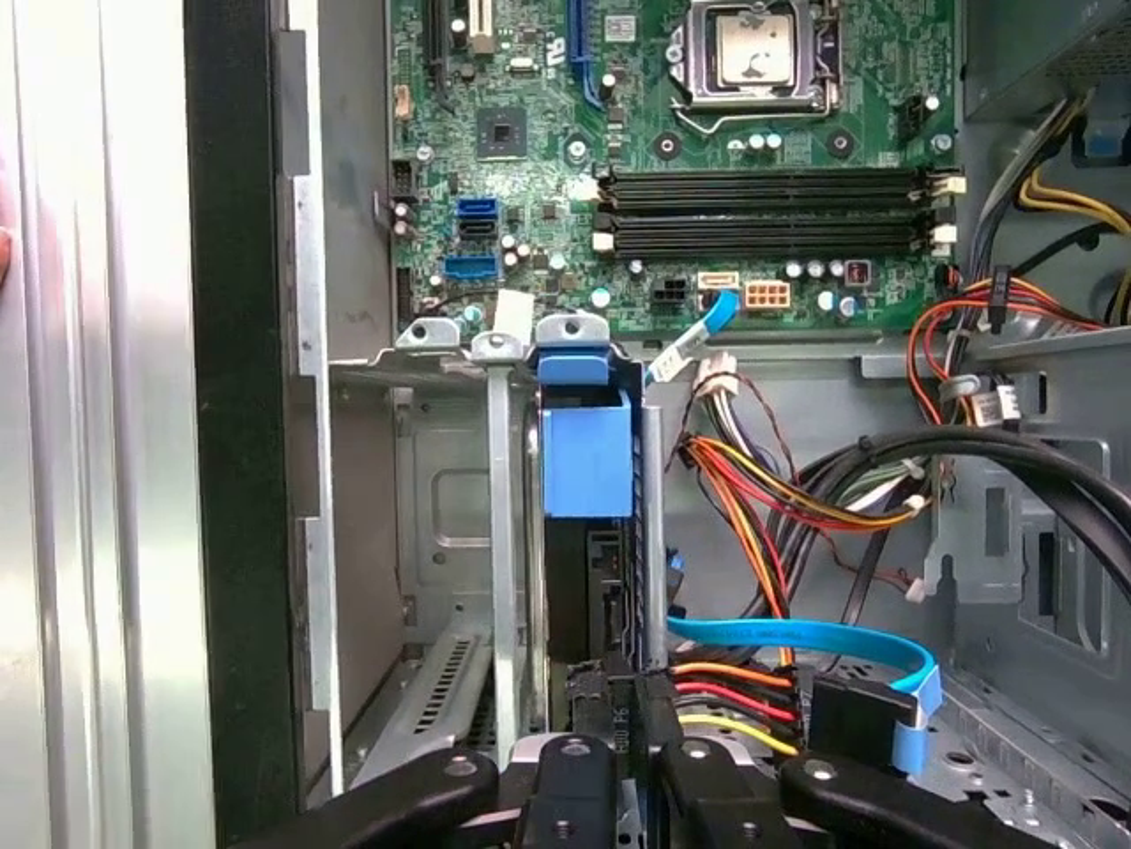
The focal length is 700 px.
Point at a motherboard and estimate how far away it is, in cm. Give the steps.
Pixel: (626, 160)
Opposite edges: (393, 168), (953, 168)
Size in pixels = 953 - 393 = 560 px
True size ≈ 24.3 cm
Distance from the camera = focal length × true size / size in pixels = 700 × 24.3 / 560 = 30.4 cm
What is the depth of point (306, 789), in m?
0.161
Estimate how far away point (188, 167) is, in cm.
15.2
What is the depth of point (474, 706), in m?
0.240
